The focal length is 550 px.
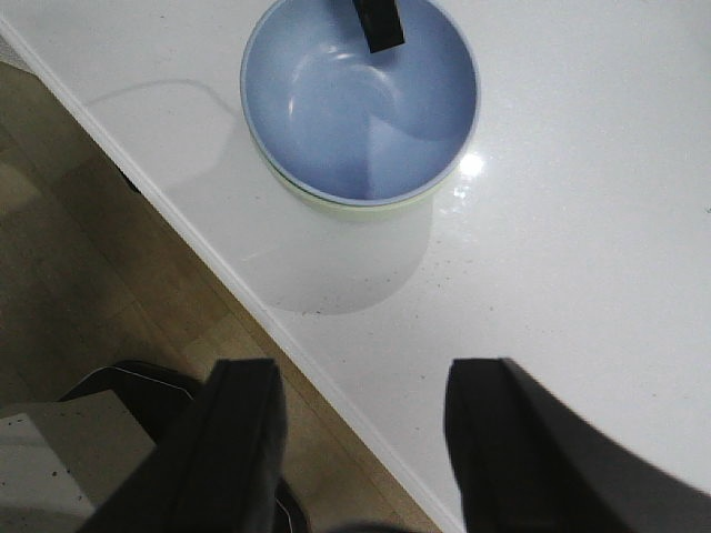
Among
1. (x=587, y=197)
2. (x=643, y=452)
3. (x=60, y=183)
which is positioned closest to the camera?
(x=643, y=452)

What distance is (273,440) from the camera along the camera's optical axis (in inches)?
3.88

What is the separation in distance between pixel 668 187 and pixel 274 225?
0.268m

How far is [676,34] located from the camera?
427 millimetres

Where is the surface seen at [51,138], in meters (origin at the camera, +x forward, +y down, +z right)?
(1.269, -0.265, -0.690)

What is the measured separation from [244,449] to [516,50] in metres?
0.405

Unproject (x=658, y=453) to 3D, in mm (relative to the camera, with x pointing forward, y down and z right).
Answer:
(315, 114, 175)

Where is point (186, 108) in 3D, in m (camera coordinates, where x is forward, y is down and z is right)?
(0.388, -0.103, -0.117)

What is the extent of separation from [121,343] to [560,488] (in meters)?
1.153

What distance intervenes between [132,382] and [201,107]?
70.0 cm

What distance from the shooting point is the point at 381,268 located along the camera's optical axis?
35.0 cm

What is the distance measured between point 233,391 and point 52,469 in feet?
2.143

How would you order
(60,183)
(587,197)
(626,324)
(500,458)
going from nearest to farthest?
(500,458) → (626,324) → (587,197) → (60,183)

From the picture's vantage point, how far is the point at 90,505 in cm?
61.6

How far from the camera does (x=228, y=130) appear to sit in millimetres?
383

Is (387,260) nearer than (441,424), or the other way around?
(441,424)

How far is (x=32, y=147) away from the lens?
126.1 cm

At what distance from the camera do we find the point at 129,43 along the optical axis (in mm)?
406

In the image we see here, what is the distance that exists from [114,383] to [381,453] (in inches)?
30.01

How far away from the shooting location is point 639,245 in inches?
14.21

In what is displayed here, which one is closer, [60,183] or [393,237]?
[393,237]

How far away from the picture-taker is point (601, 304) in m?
0.346

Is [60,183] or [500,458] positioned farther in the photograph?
[60,183]
